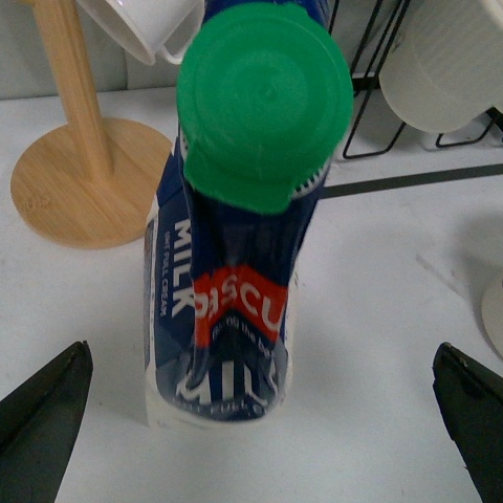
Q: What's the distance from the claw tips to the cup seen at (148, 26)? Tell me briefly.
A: Something like 0.187 m.
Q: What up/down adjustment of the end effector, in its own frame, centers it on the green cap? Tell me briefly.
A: Estimate: 0.061 m up.
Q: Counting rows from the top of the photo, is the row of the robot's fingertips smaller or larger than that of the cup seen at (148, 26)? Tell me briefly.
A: The row number is larger for the robot's fingertips.
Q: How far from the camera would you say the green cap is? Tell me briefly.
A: The camera is 0.064 m from the green cap.
